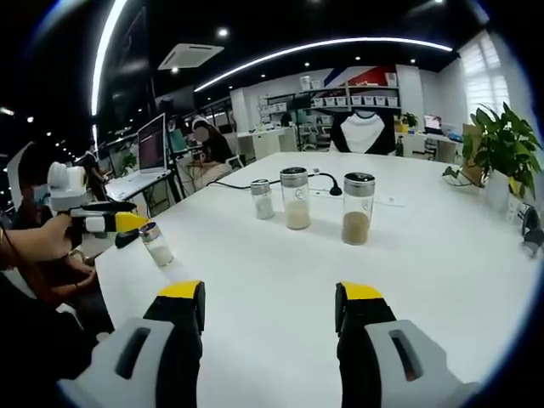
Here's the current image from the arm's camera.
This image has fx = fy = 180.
1. I'd like the distance from the camera to pixel x=357, y=247.
a. 0.29m b. 0.60m c. 0.21m d. 0.42m
a. 0.29m
2. I'd like the distance from the camera to pixel x=283, y=314.
a. 0.88m b. 0.10m c. 0.42m d. 0.21m
d. 0.21m
3. I'd like the distance from the camera to pixel x=347, y=287.
a. 0.17m b. 0.32m c. 0.09m d. 0.05m
c. 0.09m
4. I'd like the distance from the camera to pixel x=214, y=111.
a. 3.66m b. 5.89m
b. 5.89m
5. I'd like the distance from the camera to pixel x=250, y=311.
a. 0.12m b. 0.22m c. 0.38m
b. 0.22m
